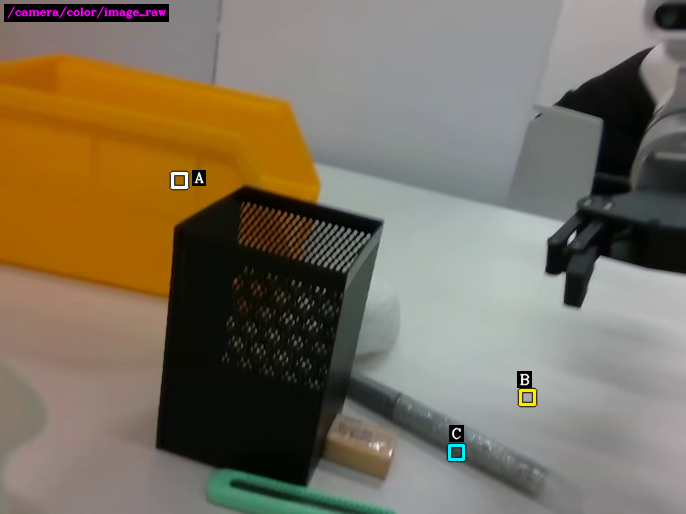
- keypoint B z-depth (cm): 40.4
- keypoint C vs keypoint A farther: keypoint A
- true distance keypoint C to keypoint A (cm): 21.9
